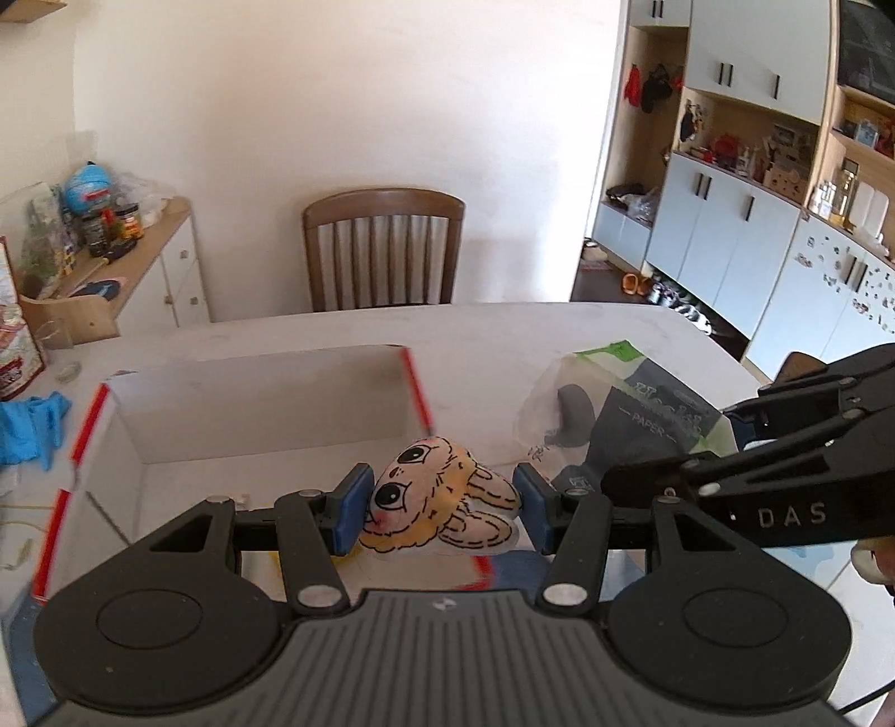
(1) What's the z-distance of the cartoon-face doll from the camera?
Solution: Approximately 13 cm.
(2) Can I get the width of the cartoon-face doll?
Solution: About 5 cm, judging by the image.
